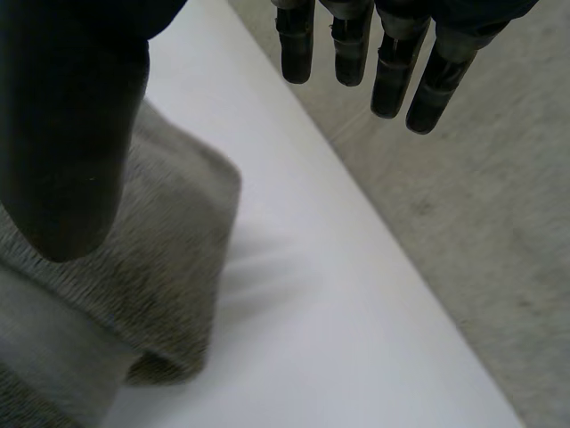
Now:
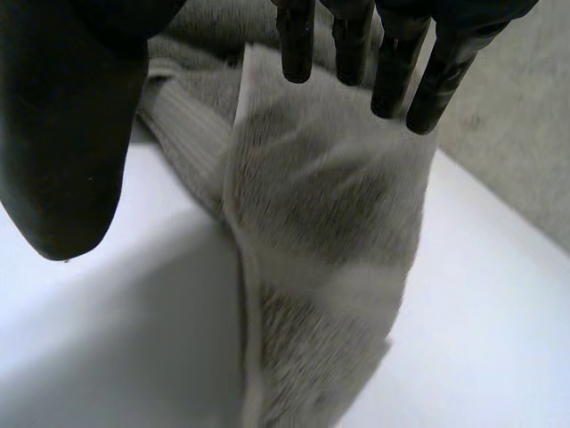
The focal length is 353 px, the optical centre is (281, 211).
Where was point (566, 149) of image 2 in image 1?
[503, 258]
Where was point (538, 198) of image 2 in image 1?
[467, 301]
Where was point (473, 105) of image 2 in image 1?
[424, 189]
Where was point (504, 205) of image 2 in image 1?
[433, 299]
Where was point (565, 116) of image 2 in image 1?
[506, 224]
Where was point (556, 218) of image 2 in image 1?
[480, 327]
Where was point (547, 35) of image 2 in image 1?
[503, 140]
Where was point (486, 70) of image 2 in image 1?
[443, 158]
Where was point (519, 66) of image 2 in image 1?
[474, 163]
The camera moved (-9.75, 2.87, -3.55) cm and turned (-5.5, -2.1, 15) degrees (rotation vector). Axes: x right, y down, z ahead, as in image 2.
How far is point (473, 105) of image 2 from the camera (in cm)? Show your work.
Same point in image 1: (424, 189)
Lens distortion: small
Without the rotation = (424, 189) rotated by (5.5, 2.1, -15) degrees = (426, 115)
Disparity in x = 426 - 473 = -47 px
Pixels from centre = 426 - 281 = 145 px
Depth = (focal length × move right - pixels from centre × move ahead) / disparity = (353 × (-9.75) - 145 × (-3.55)) / (-47) = (-3441.75 - (-514.75)) / (-47) = -2927 / (-47) = 62.3 cm
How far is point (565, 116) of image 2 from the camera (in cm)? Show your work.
Same point in image 1: (506, 224)
Lens distortion: small
Without the rotation = (506, 224) rotated by (5.5, 2.1, -15) degrees = (518, 128)
Disparity in x = 518 - 565 = -47 px
Pixels from centre = 518 - 281 = 237 px
Depth = (focal length × move right - pixels from centre × move ahead) / disparity = (353 × (-9.75) - 237 × (-3.55)) / (-47) = (-3441.75 - (-841.35)) / (-47) = -2600.4 / (-47) = 55.3 cm
